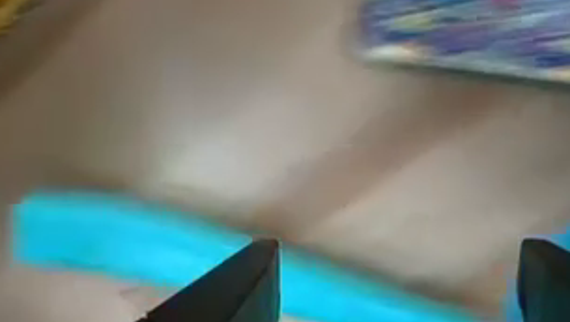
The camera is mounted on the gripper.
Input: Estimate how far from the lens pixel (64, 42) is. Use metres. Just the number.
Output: 0.136
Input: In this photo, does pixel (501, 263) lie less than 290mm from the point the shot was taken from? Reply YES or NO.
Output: YES
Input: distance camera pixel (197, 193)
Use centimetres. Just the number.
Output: 14.9
